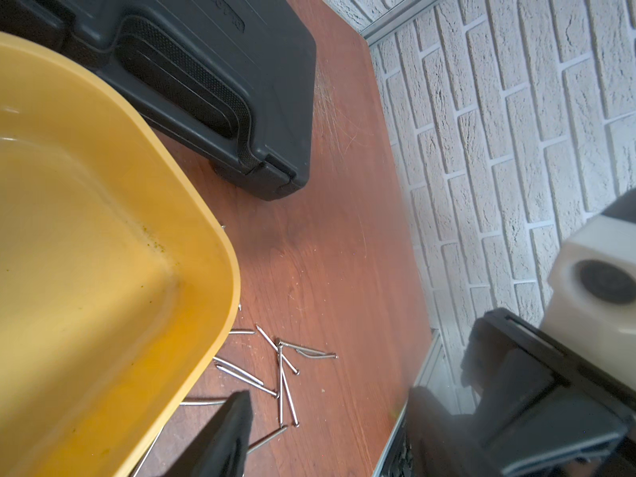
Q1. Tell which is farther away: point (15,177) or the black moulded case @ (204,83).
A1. the black moulded case @ (204,83)

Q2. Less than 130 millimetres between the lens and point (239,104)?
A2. No

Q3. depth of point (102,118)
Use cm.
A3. About 14.6 centimetres.

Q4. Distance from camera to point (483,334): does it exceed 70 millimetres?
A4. Yes

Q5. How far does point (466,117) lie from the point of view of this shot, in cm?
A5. Maybe 57.0 centimetres.

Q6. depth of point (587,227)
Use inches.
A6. 4.2 inches or so.

